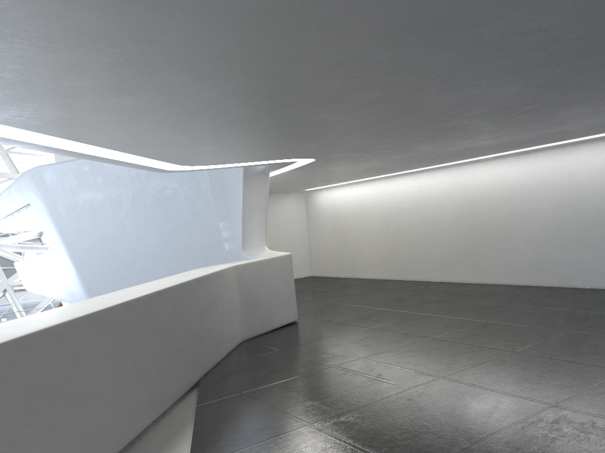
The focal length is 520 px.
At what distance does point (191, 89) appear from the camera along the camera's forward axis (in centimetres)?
506

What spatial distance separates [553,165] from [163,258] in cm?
1265

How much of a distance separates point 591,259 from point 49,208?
19.5m

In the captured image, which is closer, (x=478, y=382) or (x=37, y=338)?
(x=37, y=338)

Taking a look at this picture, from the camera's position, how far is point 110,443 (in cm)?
591

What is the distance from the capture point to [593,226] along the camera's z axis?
13.6 meters

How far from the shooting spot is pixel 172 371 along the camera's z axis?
25.3ft

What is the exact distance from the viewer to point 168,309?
776 cm

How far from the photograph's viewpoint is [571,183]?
14.0 m

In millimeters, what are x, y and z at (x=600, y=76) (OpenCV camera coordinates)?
(3763, -1898, 6615)

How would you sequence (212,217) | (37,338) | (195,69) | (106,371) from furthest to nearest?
(212,217) > (106,371) > (37,338) > (195,69)

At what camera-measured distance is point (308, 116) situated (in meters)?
7.11

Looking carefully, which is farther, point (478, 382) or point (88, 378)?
point (478, 382)

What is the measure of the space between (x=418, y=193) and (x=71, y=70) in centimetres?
1534

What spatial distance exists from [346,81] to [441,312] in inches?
325

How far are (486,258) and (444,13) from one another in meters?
13.4

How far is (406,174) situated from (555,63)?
12.8 meters

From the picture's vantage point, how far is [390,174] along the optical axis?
18.3m

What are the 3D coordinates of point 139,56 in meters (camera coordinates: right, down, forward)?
(-1.25, -1.31, 4.04)

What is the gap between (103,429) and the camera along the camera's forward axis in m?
5.80

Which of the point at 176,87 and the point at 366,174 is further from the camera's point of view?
the point at 366,174

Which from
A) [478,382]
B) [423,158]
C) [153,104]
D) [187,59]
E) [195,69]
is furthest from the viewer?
[423,158]

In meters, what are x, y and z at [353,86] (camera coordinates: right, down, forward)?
(0.57, -1.56, 5.81)
